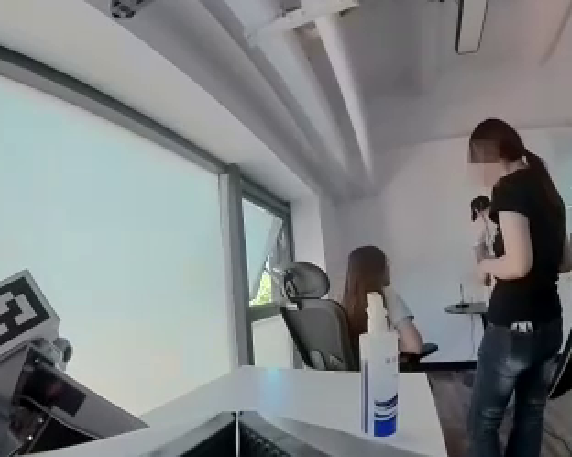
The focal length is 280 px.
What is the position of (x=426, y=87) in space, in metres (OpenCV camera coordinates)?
(1.596, -1.622, 3.003)

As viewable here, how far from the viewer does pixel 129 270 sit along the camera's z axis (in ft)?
3.11

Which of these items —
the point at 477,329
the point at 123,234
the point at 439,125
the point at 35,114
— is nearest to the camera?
the point at 35,114

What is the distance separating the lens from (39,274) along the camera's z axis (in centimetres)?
62.6

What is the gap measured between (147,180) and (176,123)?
282 mm

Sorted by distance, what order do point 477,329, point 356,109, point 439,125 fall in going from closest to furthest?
point 356,109
point 477,329
point 439,125

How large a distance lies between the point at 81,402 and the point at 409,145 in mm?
3478

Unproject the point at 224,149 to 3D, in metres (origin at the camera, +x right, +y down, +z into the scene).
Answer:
(-0.312, -0.421, 1.445)

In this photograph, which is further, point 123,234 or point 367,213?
point 367,213

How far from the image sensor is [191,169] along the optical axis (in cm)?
142.1

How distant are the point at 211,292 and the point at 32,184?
3.146 feet

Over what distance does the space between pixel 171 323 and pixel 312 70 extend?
1.34 m

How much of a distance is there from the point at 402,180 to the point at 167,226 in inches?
103.60

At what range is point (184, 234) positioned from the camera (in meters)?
1.28

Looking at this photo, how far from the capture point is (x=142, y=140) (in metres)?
1.13

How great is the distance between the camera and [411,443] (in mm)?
346

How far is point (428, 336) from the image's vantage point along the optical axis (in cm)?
263.2

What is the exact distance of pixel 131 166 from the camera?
3.454 ft

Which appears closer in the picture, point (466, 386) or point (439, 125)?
point (466, 386)

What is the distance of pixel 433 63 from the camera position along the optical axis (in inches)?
102.96

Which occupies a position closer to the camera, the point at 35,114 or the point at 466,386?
the point at 35,114

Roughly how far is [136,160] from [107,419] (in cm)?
115.3

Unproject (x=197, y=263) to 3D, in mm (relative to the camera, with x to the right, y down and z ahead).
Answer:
(-441, 166, 1326)
